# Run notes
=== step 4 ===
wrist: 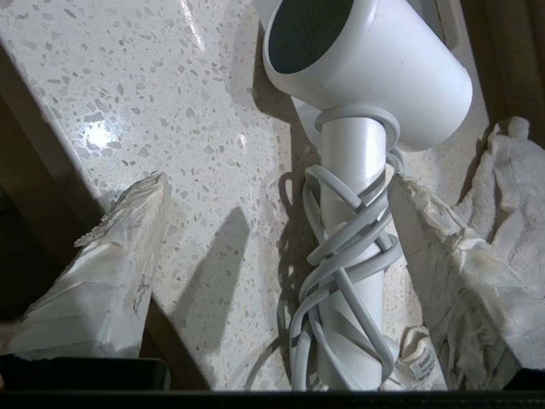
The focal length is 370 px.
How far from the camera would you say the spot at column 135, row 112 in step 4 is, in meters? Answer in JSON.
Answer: {"estimate_m": 0.158}
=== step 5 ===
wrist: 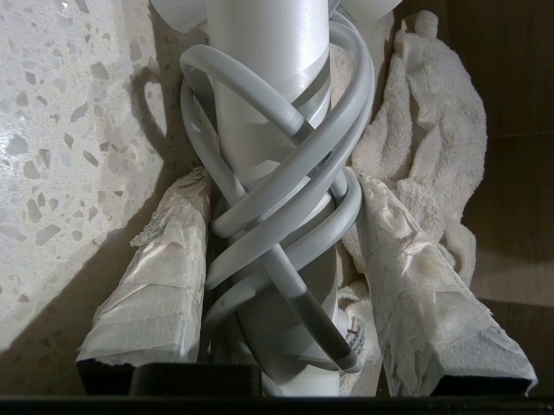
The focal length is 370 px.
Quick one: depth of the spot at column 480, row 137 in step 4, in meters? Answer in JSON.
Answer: {"estimate_m": 0.439}
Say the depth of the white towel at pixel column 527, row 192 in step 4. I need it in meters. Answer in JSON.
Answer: {"estimate_m": 0.377}
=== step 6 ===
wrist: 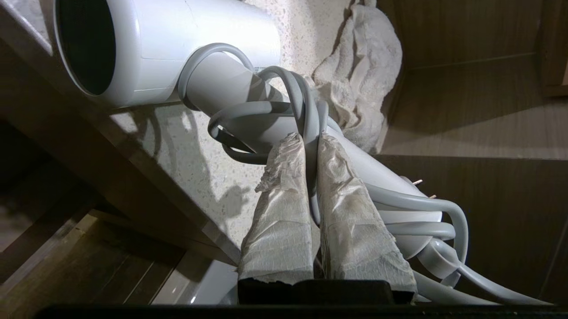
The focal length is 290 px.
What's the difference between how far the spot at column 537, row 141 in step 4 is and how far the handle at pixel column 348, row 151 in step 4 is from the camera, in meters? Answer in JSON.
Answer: {"estimate_m": 0.306}
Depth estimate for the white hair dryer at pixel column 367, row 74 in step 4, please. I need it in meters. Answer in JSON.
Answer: {"estimate_m": 0.180}
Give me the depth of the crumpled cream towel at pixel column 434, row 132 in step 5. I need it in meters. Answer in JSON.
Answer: {"estimate_m": 0.304}
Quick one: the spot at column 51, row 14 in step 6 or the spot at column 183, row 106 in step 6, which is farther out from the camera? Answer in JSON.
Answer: {"estimate": "spot at column 183, row 106 in step 6"}
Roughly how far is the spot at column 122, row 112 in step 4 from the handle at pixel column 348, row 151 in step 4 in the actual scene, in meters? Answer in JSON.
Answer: {"estimate_m": 0.115}
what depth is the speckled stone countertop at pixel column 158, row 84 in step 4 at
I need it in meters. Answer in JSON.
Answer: {"estimate_m": 0.167}
